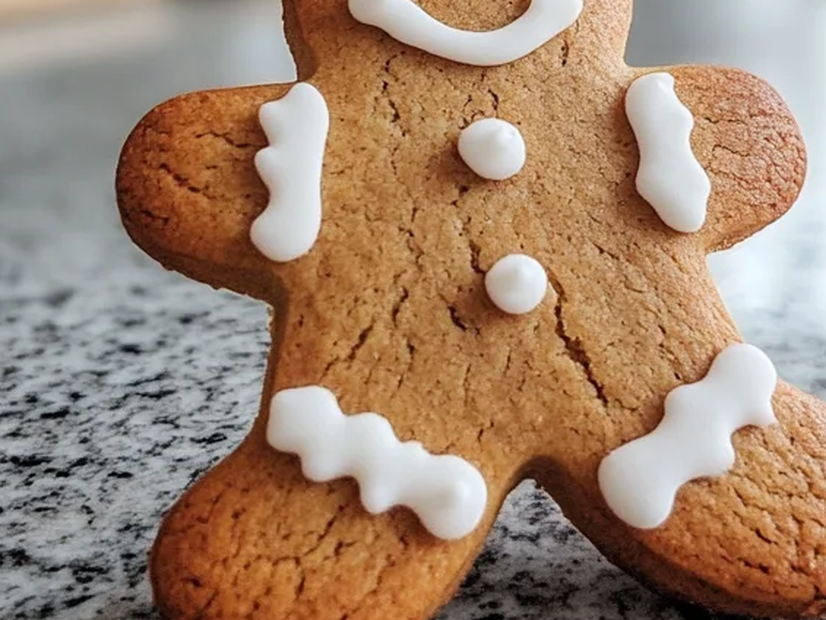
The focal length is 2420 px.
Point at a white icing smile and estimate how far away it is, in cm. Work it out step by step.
Pixel: (461, 38)
Opposite edges: (353, 16), (565, 29)
Apparent span = √((565 − 353)² + (29 − 16)²) = 212 px
True span ≈ 2.4 cm
Depth = focal length × true span ÷ apparent span = 2420 × 2.4 ÷ 212 = 27.4 cm
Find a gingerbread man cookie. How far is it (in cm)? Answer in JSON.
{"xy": [484, 290], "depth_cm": 26.1}
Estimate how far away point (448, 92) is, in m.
0.27
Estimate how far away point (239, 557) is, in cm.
24.5
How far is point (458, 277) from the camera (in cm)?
26.1
